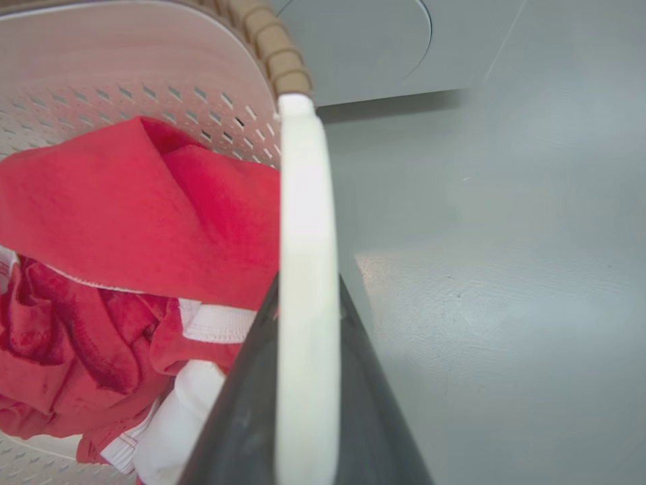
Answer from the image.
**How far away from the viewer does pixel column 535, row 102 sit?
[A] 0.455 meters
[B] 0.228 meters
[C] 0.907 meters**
[B]

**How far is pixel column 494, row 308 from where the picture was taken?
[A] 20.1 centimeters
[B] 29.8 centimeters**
[A]

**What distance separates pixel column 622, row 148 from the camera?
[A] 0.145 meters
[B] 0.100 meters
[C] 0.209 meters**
[C]

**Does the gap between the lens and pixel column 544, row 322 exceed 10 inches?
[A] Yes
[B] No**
[B]

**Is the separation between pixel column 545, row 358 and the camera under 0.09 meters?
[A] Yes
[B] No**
[B]

